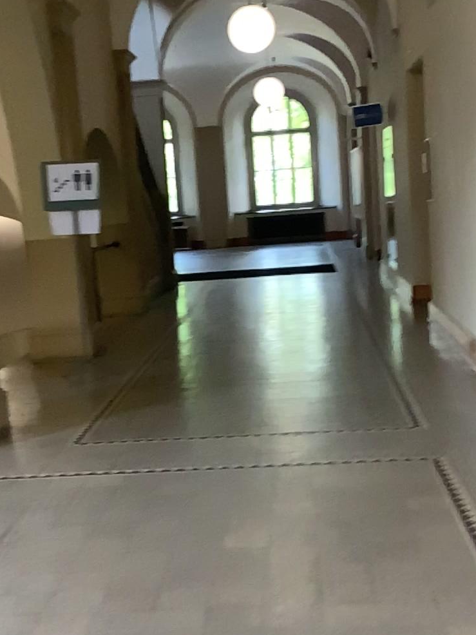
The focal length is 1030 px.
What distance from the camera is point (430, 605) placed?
3.70 meters

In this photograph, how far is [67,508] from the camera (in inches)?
194

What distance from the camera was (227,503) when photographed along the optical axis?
492cm

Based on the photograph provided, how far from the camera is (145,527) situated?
462 centimetres

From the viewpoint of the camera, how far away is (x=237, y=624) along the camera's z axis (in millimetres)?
3572

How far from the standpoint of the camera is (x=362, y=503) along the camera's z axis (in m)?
4.86
